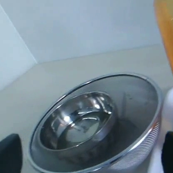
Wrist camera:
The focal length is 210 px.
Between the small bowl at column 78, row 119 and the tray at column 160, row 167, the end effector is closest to the tray.
